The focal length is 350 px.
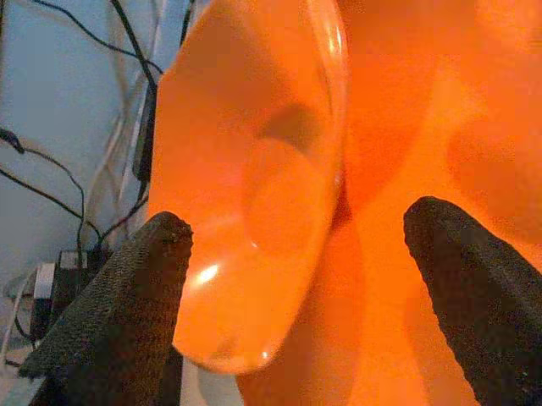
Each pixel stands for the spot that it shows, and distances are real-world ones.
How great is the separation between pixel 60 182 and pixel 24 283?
0.590 feet

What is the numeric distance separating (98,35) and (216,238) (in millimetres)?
335

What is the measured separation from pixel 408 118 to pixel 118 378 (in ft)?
0.461

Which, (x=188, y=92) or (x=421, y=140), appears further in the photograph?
(x=188, y=92)

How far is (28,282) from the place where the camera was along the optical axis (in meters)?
0.524

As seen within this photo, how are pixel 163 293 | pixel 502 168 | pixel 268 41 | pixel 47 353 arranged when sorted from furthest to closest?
pixel 268 41
pixel 502 168
pixel 163 293
pixel 47 353

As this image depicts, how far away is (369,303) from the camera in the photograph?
0.488 ft

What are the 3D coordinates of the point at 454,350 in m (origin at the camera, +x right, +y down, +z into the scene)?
(0.042, 0.034, 0.078)

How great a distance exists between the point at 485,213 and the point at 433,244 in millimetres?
51

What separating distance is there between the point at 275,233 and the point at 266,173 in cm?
4.0

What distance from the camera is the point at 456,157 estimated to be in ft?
0.435

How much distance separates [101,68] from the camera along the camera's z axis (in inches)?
17.05

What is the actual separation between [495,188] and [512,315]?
7.4 cm

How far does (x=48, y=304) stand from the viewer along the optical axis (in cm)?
47.0

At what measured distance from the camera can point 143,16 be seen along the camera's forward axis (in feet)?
1.434

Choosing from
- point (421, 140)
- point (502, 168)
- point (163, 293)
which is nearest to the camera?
point (163, 293)

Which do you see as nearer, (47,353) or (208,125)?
(47,353)

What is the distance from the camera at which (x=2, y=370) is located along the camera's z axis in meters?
0.504

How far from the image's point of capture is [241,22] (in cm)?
17.5

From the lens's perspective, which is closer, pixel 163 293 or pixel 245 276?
pixel 163 293

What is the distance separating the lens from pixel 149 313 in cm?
7.3

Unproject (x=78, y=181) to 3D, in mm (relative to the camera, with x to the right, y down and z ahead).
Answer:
(-282, -32, 491)

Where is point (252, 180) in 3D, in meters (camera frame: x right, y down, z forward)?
(-0.014, -0.016, 0.239)
